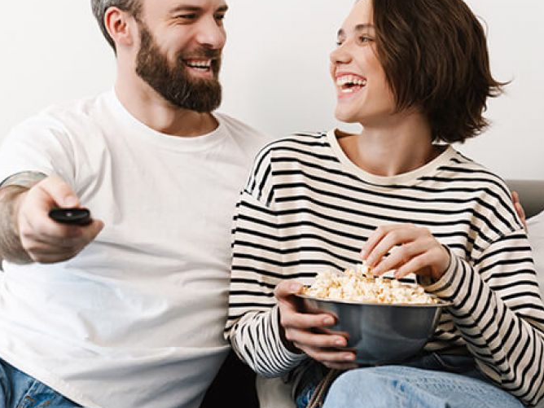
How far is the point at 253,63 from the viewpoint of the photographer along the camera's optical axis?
7.08ft

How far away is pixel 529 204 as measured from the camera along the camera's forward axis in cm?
197

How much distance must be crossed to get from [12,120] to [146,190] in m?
0.78

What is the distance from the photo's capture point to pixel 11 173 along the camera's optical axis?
4.71ft

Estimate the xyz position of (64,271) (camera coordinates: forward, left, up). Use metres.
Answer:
(1.56, 0.38, -0.12)

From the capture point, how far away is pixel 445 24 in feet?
5.35

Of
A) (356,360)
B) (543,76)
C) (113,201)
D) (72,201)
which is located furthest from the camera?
(543,76)

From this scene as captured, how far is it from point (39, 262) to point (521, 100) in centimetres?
135

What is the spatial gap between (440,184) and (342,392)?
54 cm

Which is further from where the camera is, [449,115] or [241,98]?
[241,98]

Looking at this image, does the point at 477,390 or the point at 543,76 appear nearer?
the point at 477,390

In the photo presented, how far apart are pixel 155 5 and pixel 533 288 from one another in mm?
933

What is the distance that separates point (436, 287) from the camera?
138cm

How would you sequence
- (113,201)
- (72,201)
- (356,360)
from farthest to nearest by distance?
1. (113,201)
2. (356,360)
3. (72,201)

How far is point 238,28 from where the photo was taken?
2.14 meters

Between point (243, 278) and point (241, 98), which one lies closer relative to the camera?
point (243, 278)

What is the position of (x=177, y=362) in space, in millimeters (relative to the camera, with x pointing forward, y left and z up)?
(1585, 174, -294)

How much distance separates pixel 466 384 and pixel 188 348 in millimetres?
512

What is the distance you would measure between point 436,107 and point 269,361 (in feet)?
1.97

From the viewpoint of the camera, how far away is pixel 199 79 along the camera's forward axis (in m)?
1.76

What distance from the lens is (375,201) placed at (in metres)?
1.65

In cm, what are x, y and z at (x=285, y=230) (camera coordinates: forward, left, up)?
(163, -3, -5)

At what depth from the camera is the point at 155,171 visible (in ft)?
5.48
